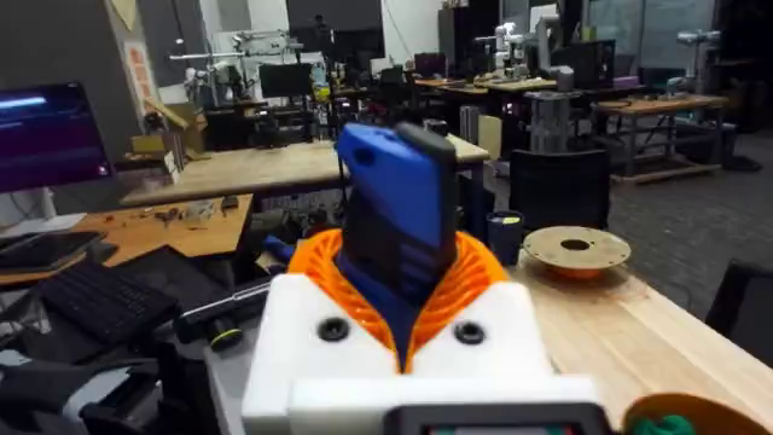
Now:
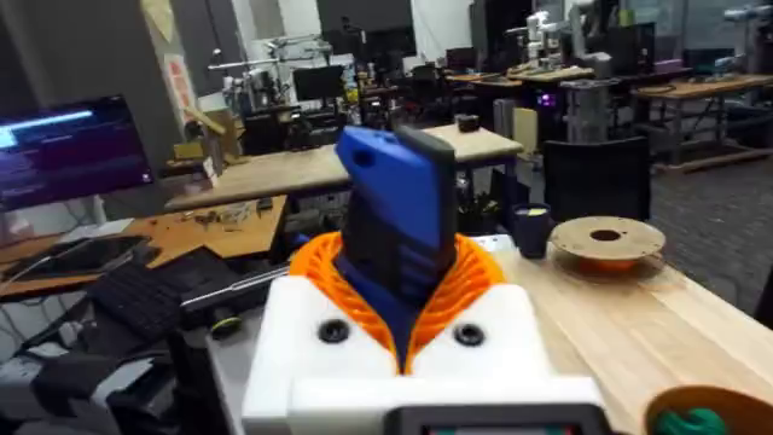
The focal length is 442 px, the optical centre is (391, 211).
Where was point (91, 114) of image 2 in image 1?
[44, 101]
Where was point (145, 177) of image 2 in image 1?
[102, 169]
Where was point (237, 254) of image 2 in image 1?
[202, 254]
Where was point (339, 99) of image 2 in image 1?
[307, 98]
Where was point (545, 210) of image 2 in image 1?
[519, 219]
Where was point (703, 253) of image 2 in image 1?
[654, 261]
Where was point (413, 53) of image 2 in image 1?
[382, 55]
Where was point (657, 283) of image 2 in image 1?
[623, 292]
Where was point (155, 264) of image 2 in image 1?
[112, 262]
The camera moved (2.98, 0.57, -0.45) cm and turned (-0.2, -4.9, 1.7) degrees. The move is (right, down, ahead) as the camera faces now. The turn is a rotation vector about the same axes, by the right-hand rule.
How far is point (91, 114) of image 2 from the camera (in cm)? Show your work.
In image 1: (44, 101)
Lens distortion: small
Corrected for the turn = (44, 101) rotated by (0.2, 4.9, -1.7) degrees = (98, 115)
Shift in x = 98 - 91 = 7 px, too small to triangulate
Depth by eye ≈ 172.3 cm
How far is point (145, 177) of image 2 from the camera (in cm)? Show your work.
In image 1: (102, 169)
Lens distortion: small
Corrected for the turn = (102, 169) rotated by (0.2, 4.9, -1.7) degrees = (152, 177)
Shift in x = 152 - 145 = 7 px, too small to triangulate
Depth by eye ≈ 183.4 cm
